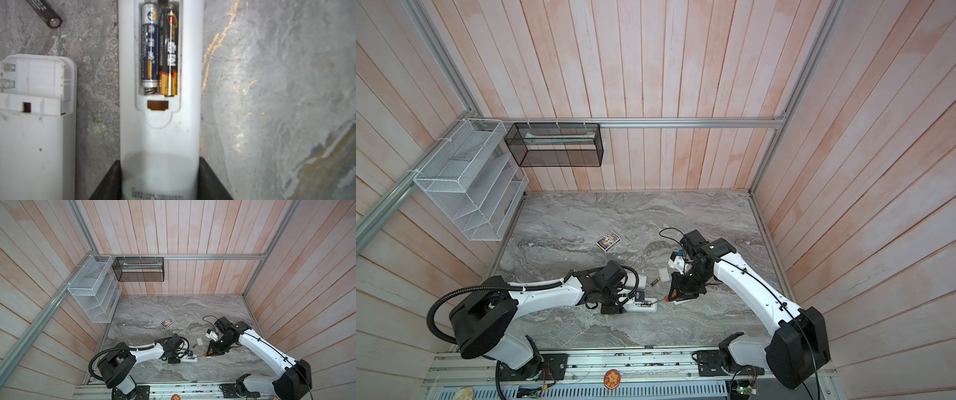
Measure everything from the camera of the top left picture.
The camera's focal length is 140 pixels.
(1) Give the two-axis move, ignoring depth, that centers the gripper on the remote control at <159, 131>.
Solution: 0.002 meters right; 0.033 meters up.
